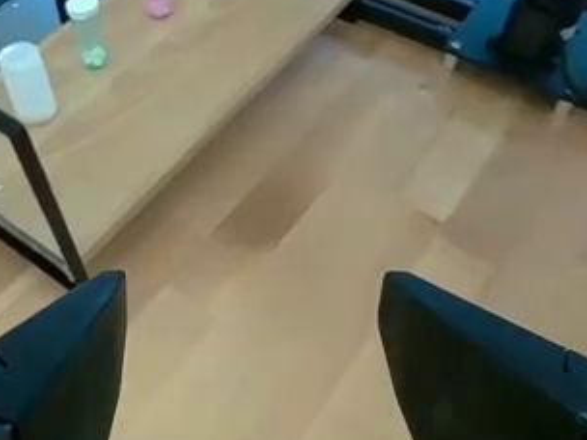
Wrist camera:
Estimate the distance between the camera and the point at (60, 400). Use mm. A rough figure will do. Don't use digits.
Seventy-three millimetres
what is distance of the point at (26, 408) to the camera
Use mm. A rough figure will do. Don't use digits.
Sixty-two millimetres
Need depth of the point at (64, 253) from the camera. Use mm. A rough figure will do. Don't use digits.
Three hundred ninety-three millimetres
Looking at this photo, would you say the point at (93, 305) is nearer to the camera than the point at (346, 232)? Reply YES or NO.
YES
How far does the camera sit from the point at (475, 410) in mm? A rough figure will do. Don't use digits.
Eighty millimetres
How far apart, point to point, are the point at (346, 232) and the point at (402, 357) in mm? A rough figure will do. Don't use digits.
Four hundred millimetres
